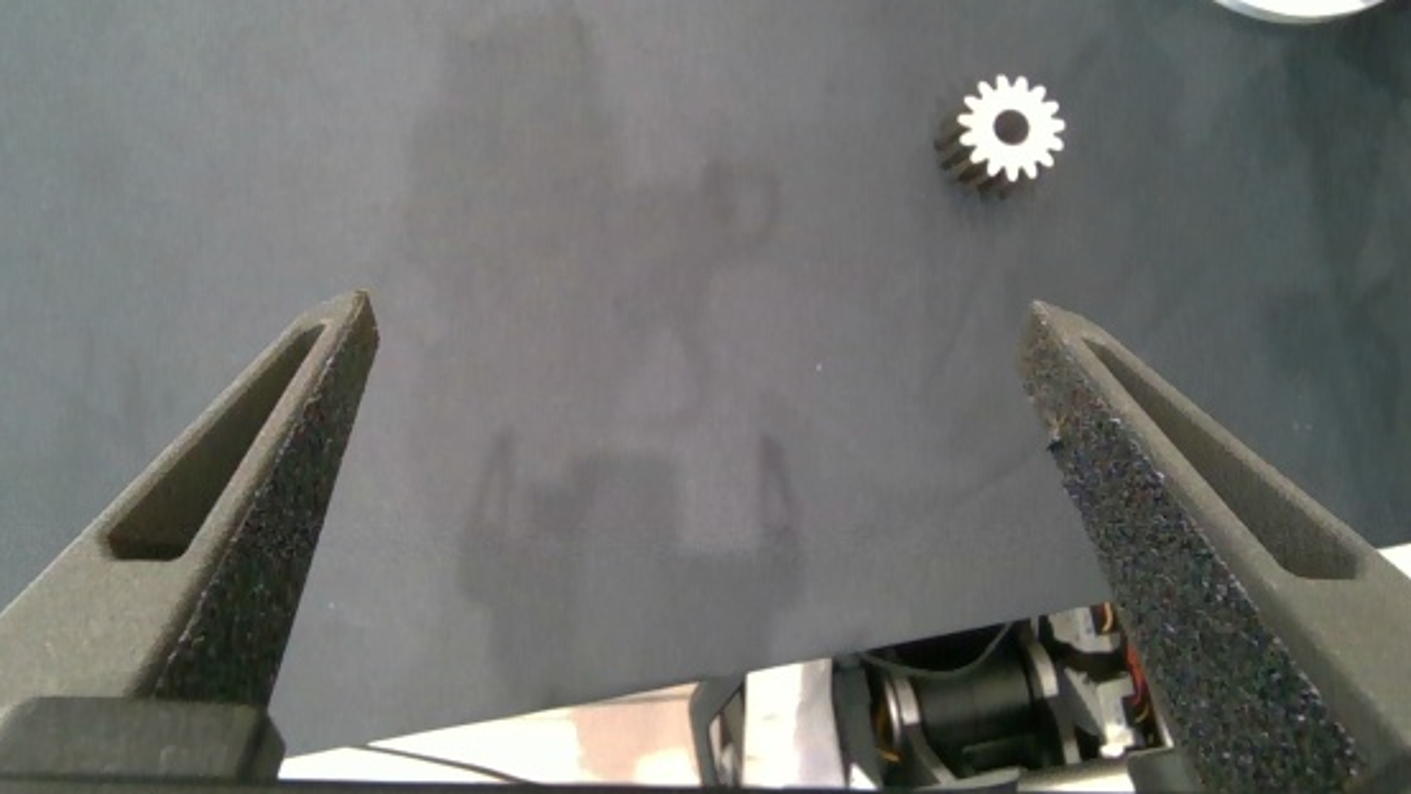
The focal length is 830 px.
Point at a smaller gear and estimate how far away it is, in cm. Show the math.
Pixel: (998, 141)
Edges: (959, 180), (1044, 95)
Apparent span = √((1044 - 959)² + (180 - 95)²) = 120 px
Physical span ≈ 4.6 cm
Distance = focal length × physical span / apparent span = 830 × 4.6 / 120 = 31.8 cm
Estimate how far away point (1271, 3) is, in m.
0.35
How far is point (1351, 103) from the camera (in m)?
0.36
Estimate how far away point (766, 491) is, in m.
0.34
